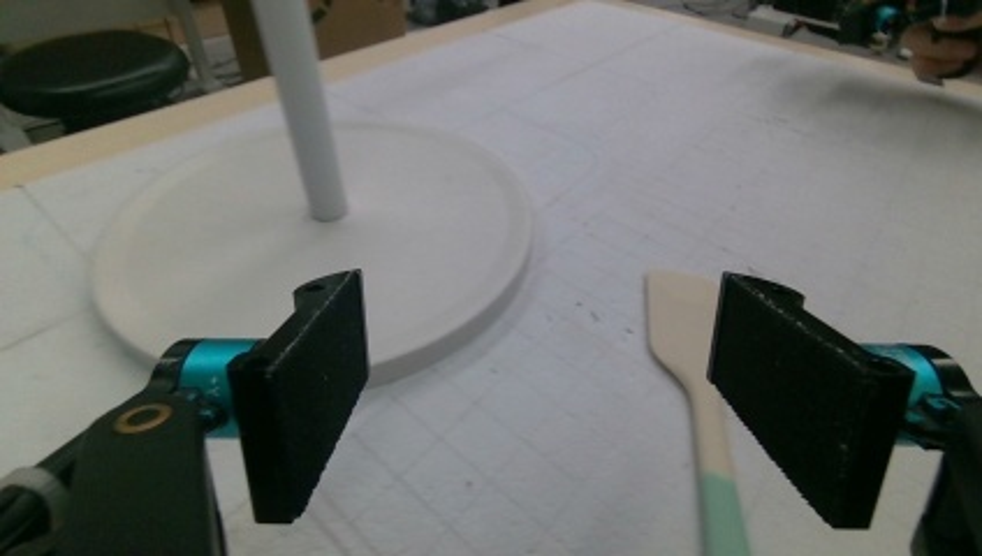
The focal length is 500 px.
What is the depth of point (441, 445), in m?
0.177
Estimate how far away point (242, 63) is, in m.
1.637
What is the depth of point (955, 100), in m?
0.434
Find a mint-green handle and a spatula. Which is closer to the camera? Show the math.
Mint-green handle: pixel (723, 531), depth ≈ 15.9 cm
Spatula: pixel (684, 295), depth ≈ 23.9 cm
Depths: 15.9 < 23.9
Closer to the camera: mint-green handle
